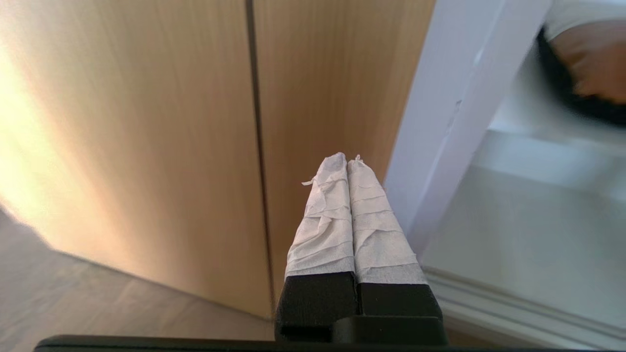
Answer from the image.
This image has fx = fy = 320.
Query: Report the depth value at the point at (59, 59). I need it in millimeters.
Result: 375 mm
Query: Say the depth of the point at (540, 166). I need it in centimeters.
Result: 106.6 cm
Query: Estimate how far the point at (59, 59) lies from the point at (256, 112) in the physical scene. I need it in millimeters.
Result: 254 mm
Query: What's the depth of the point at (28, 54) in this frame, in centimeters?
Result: 38.3 cm
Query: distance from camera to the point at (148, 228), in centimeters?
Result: 61.0 cm
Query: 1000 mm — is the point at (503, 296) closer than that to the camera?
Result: Yes
